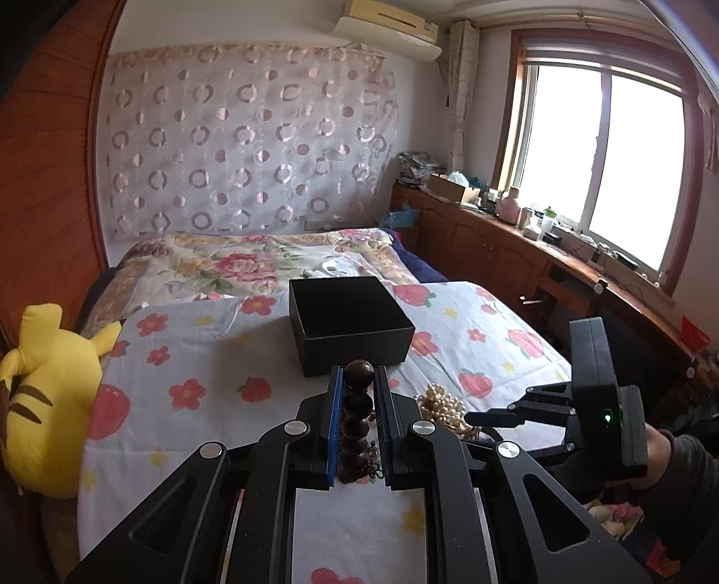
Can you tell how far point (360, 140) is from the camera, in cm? 190.2 cm
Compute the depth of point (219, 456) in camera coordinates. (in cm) 6.2 cm
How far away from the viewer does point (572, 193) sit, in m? 1.336 m
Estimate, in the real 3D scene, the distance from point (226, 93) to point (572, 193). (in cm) 245.2 cm
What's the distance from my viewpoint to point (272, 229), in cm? 206.1 cm
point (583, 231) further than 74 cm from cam Yes
